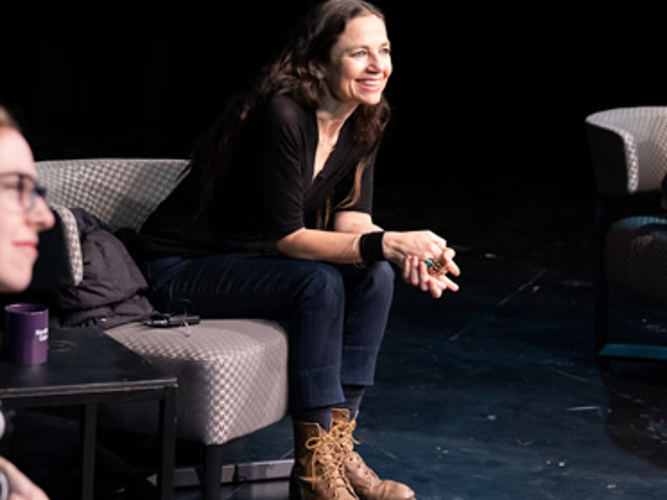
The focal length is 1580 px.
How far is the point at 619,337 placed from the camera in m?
5.27

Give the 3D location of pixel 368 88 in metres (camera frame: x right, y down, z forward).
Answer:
(0.08, -0.37, 3.64)

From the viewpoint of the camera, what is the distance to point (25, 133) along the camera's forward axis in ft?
32.5

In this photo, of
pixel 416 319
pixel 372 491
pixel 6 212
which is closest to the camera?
pixel 6 212

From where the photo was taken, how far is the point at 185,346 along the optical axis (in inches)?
132

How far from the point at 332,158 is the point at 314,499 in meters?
0.80

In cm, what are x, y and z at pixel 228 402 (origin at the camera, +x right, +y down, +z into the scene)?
(-22, 32, 332)

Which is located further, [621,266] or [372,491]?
[621,266]

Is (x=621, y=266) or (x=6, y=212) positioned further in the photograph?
(x=621, y=266)

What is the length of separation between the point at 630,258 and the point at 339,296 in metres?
1.63

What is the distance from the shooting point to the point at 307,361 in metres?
3.48

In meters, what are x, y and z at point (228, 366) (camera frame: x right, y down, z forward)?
(-0.22, 0.25, 3.32)

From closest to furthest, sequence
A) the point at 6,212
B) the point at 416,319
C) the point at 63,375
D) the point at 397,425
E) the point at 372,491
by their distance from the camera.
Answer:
the point at 6,212 < the point at 63,375 < the point at 372,491 < the point at 397,425 < the point at 416,319

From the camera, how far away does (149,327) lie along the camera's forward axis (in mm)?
3497

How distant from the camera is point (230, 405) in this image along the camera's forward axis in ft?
10.9

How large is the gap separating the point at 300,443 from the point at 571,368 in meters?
1.57

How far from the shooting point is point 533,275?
6179 mm

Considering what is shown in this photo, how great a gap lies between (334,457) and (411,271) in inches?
17.7

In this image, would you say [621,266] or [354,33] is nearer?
[354,33]

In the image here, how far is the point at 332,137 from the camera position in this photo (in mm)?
3741

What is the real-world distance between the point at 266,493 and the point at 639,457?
1.00 m

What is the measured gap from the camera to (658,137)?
506 centimetres

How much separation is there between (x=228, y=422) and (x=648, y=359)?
6.78 feet
